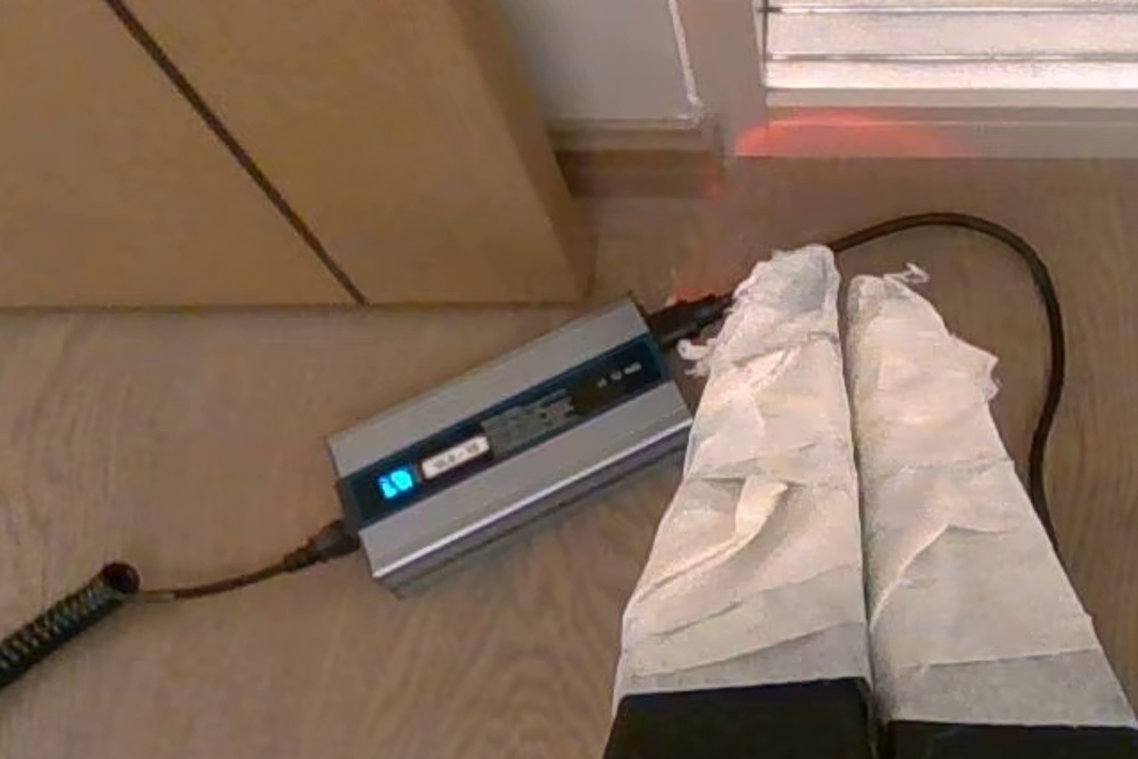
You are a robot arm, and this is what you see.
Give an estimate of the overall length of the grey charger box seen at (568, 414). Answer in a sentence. Based on the photo, the length of the grey charger box seen at (568, 414) is estimated at 22.3 cm.
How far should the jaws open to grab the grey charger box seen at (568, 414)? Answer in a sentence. For the grey charger box seen at (568, 414), the width is 11.0 cm.
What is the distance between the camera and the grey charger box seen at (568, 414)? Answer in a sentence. From the look of it, the grey charger box seen at (568, 414) is 75.6 cm from the camera.
